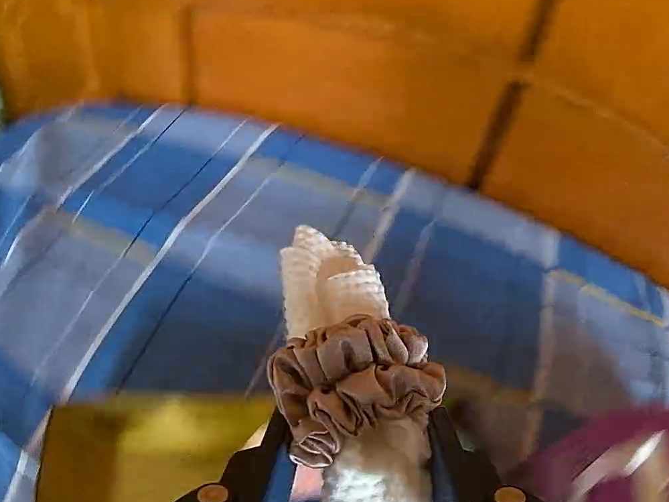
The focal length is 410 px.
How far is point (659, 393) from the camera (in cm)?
32.2
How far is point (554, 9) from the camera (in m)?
0.263
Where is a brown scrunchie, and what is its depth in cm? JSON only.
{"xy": [360, 371], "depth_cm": 11.5}
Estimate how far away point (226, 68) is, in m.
0.423
